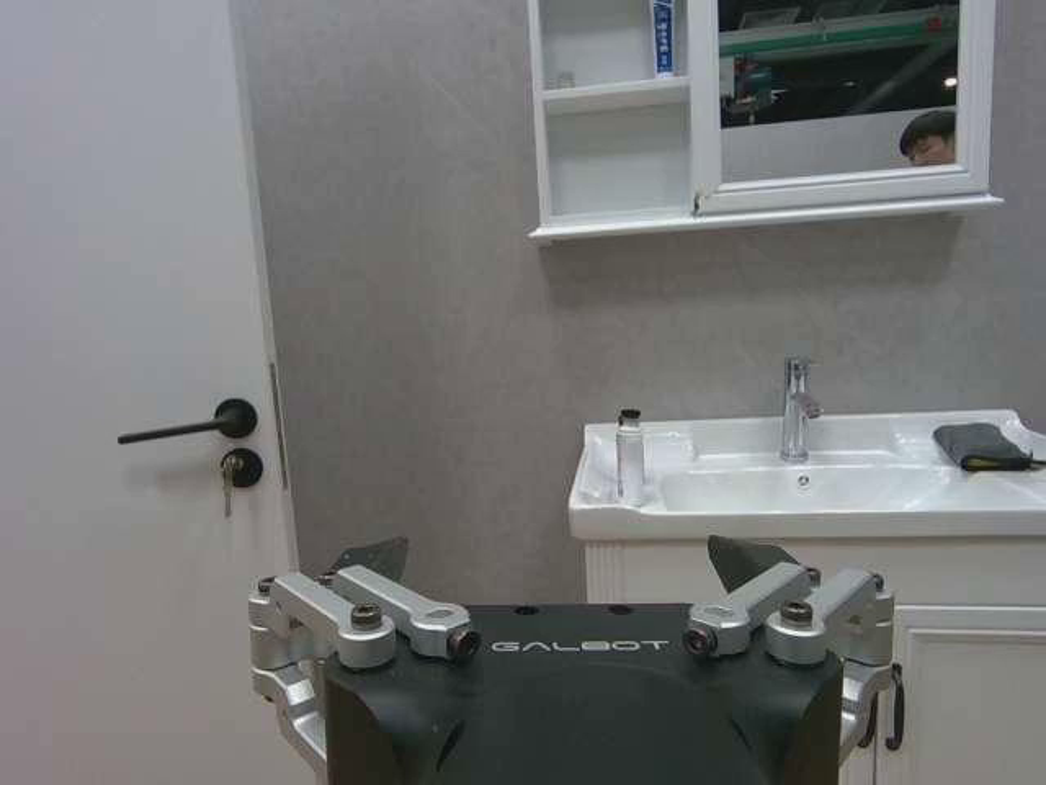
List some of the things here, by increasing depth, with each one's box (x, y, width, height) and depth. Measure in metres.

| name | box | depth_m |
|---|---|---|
| metal key | [221, 455, 23, 63] | 0.829 |
| white door | [0, 0, 312, 785] | 0.848 |
| white vanity cabinet | [585, 536, 461, 249] | 0.855 |
| white door | [876, 607, 170, 178] | 0.862 |
| white bottle | [616, 409, 30, 98] | 0.985 |
| dark gray cloth | [933, 424, 102, 49] | 1.098 |
| white sink | [569, 410, 477, 131] | 1.162 |
| blue toothpaste tube | [650, 0, 25, 78] | 1.183 |
| chrome faucet | [780, 358, 42, 105] | 1.200 |

